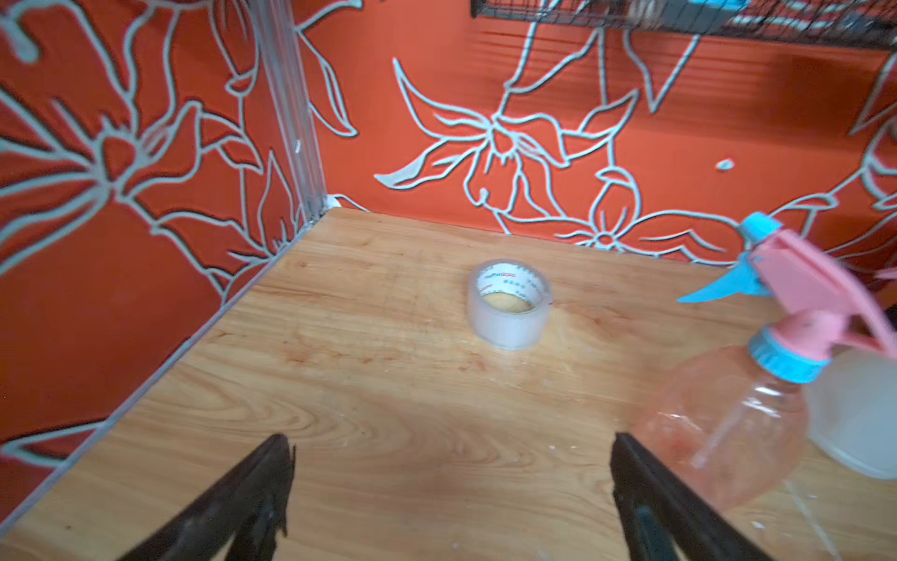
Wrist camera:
How much does the wrist need to advance for the fingertips to be even with the pink bottle? Give it in inches. Reply in plain English. Around 3.1 inches to go.
How much does the wrist need to advance for the fingertips to be even with the white tape roll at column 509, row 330? Give it in inches. Reply in plain English. Around 7.8 inches to go.
does the gripper need to shift right to line up with the pink bottle yes
For the next grasp on the white tape roll, shift left or shift right? Reply in plain English. From what I can see, right.
